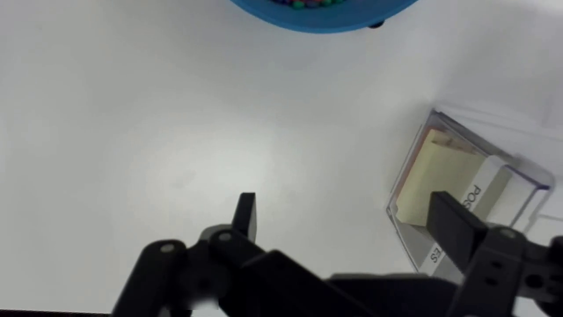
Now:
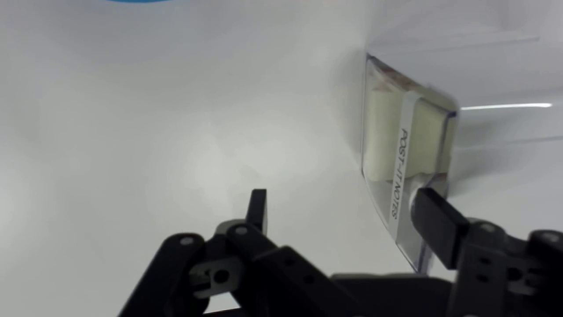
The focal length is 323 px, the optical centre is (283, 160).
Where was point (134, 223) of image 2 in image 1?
[158, 207]
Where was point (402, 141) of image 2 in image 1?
[470, 195]
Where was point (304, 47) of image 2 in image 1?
[380, 89]
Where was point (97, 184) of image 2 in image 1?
[139, 160]
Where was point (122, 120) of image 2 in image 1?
[192, 106]
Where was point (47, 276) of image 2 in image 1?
[43, 239]
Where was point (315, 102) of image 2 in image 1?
[370, 139]
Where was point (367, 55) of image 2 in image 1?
[433, 110]
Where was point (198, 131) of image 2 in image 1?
[257, 136]
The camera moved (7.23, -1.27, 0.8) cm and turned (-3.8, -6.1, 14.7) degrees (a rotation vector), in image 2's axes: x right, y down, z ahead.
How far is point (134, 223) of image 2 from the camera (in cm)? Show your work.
Same point in image 1: (158, 207)
Lens distortion: small
Corrected for the turn = (158, 207) rotated by (3.8, 6.1, -14.7) degrees = (209, 209)
Parallax in x = 209 - 134 = 75 px
Pixels from centre = 209 - 283 = -74 px
Depth = (focal length × move right - pixels from centre × move ahead) / parallax = (323 × 7.23 - (-74) × 0.8) / 75 = (2335.29 - (-59.2)) / 75 = 2394.49 / 75 = 31.9 cm
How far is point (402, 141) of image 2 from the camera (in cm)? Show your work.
Same point in image 1: (470, 195)
Lens distortion: small
Corrected for the turn = (470, 195) rotated by (3.8, 6.1, -14.7) degrees = (519, 119)
Parallax in x = 519 - 402 = 117 px
Pixels from centre = 519 - 283 = 236 px
Depth = (focal length × move right - pixels from centre × move ahead) / parallax = (323 × 7.23 - 236 × 0.8) / 117 = (2335.29 - 188.8) / 117 = 2146.49 / 117 = 18.3 cm
